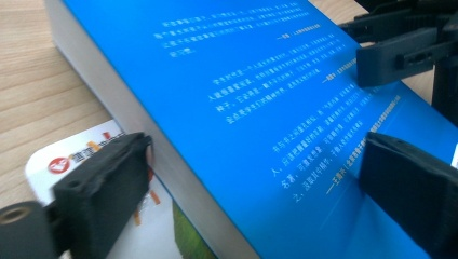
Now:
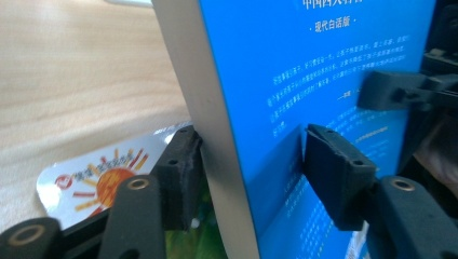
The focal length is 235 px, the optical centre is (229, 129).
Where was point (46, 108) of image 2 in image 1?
[43, 89]
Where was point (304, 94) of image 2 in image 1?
moved
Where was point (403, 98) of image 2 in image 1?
moved
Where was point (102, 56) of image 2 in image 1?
hidden
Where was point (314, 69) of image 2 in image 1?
moved
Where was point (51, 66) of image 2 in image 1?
[46, 45]
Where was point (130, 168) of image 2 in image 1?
hidden
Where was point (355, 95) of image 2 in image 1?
moved
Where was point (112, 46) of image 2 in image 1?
hidden
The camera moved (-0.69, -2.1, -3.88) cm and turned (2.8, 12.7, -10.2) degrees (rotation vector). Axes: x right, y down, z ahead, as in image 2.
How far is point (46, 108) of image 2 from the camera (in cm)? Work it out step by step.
Same point in image 1: (43, 89)
Lens distortion: small
Corrected for the turn = (43, 89) rotated by (-2.8, -12.7, 10.2) degrees = (-46, 48)
Disparity in x = -46 - 46 = -92 px
Pixels from centre = -46 - 229 = -275 px
Depth = (focal length × move right - pixels from centre × move ahead) / disparity = (235 × (-0.69) - (-275) × (-3.88)) / (-92) = (-162.15 - 1067) / (-92) = -1229.15 / (-92) = 13.4 cm
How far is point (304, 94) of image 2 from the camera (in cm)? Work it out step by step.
Same point in image 1: it moved, so can't triangulate
Estimated depth ≈ 9.2 cm
